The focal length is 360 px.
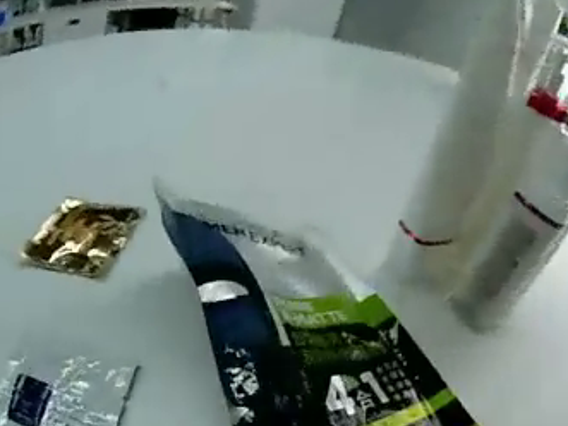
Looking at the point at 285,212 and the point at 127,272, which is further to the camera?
the point at 285,212

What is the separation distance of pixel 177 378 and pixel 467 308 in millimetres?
155

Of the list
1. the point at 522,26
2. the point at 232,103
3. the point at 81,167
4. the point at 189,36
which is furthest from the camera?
the point at 189,36

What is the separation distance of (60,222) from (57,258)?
0.035 m

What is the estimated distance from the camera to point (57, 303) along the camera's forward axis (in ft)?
0.514

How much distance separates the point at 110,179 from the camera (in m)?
0.249

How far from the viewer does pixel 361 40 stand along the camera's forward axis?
302.1cm

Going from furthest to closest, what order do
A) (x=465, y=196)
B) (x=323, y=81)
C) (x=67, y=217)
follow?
(x=323, y=81) > (x=67, y=217) > (x=465, y=196)

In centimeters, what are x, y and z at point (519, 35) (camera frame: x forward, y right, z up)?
(11.8, 9.4, 8.2)

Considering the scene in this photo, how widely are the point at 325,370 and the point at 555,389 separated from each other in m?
0.143

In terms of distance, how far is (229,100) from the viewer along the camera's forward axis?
0.414m

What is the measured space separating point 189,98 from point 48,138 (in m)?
0.168

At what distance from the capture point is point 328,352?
0.147 m

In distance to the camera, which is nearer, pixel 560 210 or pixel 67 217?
pixel 560 210

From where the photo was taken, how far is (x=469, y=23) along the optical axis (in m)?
2.192

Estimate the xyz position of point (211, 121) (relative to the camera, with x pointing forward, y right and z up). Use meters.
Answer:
(0.356, -0.073, 0.094)

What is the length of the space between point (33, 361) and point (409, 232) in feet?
0.662

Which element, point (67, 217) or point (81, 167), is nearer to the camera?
point (67, 217)

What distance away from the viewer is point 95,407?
0.118m

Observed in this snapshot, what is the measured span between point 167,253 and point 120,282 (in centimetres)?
3.2

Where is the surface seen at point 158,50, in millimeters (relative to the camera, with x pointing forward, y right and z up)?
(633, -249, 323)

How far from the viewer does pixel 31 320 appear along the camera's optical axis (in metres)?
0.145

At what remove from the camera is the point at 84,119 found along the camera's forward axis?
337mm
